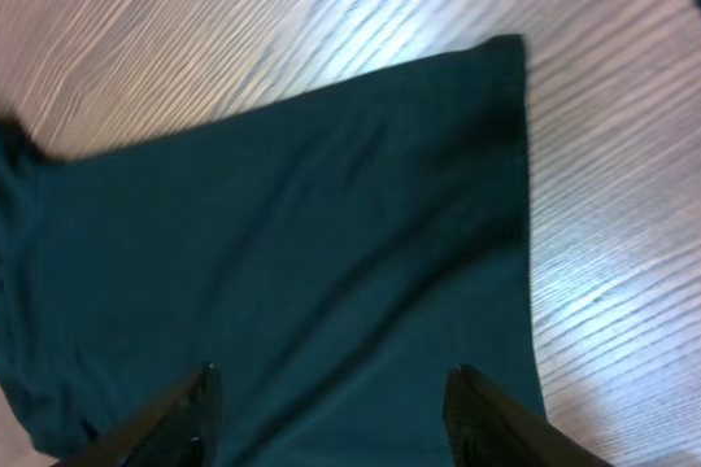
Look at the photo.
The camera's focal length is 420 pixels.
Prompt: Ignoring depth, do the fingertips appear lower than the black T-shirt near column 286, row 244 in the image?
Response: yes

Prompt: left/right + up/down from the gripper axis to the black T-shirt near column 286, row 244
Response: 4.0 centimetres left, 8.3 centimetres down

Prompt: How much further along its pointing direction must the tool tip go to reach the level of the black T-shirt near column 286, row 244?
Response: about 24.1 centimetres

